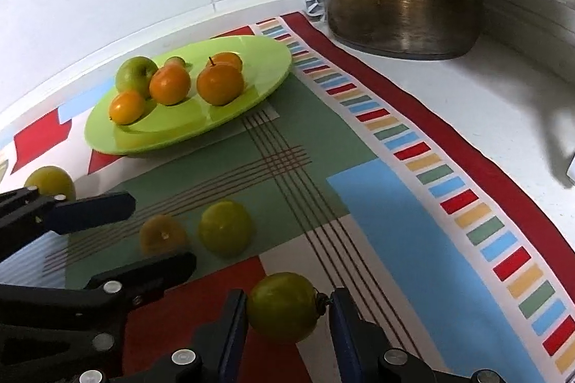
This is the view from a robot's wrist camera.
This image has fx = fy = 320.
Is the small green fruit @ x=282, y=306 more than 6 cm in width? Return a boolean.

False

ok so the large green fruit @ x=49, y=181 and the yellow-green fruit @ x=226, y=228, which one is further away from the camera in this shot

The more distant is the large green fruit.

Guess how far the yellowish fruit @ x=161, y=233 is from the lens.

15.6 cm.

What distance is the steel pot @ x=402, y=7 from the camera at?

I'd estimate 24.5 cm.

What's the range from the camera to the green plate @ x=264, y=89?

Depth: 24.1 cm.

